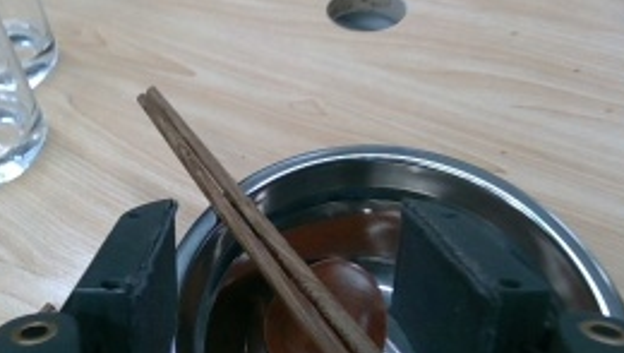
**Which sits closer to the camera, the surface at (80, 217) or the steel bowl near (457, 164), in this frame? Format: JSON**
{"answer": "steel bowl near (457, 164)"}

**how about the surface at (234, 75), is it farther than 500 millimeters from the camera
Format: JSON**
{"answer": false}

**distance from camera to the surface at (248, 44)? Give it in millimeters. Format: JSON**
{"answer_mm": 325}

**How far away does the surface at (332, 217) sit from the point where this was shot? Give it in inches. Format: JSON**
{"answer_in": 7.9}

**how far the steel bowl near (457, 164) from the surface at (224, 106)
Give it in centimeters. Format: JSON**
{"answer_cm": 14.3}

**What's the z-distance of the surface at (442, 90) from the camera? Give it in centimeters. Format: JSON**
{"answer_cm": 29.5}

